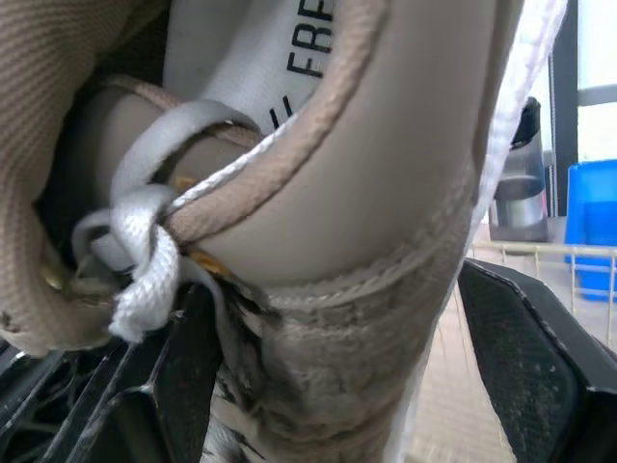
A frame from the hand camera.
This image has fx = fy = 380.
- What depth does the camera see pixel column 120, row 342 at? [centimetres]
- Somewhere near 6.3 centimetres.
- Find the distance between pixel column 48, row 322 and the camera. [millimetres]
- It's about 60 millimetres away.
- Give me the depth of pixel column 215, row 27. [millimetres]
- Somewhere near 82 millimetres.
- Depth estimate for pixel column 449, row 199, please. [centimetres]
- 6.3 centimetres.
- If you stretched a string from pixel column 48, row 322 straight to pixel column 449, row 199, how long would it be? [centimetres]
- Straight line: 6.9 centimetres.
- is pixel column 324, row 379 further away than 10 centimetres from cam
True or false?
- false
